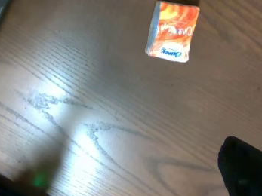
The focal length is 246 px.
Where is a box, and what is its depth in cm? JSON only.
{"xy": [173, 31], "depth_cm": 31.8}
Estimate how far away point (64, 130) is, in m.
0.39
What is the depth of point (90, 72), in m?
0.37
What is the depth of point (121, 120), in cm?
38.2
